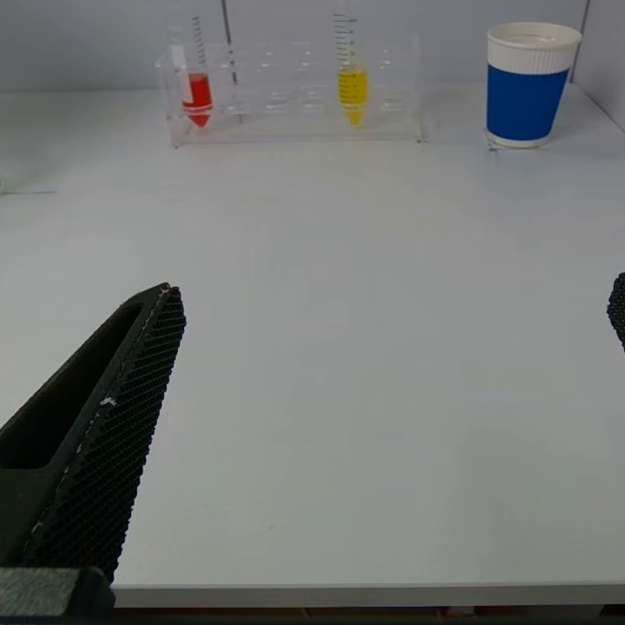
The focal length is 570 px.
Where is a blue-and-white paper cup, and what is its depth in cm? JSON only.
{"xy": [532, 46], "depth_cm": 44.9}
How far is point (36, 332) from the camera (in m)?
0.33
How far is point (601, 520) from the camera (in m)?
0.23
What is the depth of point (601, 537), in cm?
22.4
